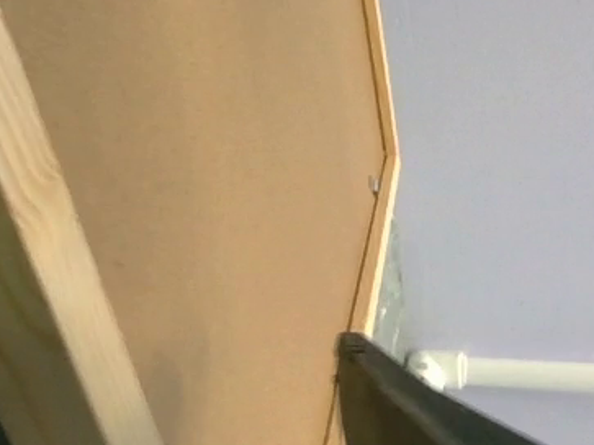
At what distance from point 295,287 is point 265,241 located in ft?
0.113

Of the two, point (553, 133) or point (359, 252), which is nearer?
point (359, 252)

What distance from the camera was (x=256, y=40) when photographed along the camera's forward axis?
0.266 m

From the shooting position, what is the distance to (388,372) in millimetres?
110

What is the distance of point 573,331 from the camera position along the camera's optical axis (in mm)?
633

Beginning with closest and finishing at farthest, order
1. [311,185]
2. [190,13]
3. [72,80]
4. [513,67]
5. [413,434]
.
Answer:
[413,434]
[72,80]
[190,13]
[311,185]
[513,67]

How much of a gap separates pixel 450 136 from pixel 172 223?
0.467 metres

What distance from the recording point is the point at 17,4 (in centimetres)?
13.0

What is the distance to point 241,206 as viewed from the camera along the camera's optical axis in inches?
9.10

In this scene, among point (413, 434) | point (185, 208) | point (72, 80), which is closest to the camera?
point (413, 434)

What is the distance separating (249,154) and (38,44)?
11.5cm

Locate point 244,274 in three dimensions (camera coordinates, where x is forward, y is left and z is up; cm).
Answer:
(22.7, 1.7, -1.7)

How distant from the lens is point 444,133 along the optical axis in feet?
2.021

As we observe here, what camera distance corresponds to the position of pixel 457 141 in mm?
615

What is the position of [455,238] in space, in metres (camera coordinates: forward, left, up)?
(0.639, -0.135, -0.014)

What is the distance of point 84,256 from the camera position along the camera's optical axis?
0.105m

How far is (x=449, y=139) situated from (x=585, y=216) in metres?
0.123

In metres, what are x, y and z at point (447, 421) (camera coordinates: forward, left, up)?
(0.093, -0.019, -0.025)

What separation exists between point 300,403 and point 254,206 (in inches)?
3.18

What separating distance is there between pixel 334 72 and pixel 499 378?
384 mm

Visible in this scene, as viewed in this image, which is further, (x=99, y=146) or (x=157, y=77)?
(x=157, y=77)

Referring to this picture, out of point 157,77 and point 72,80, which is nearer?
point 72,80

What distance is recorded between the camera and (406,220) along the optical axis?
0.646 metres
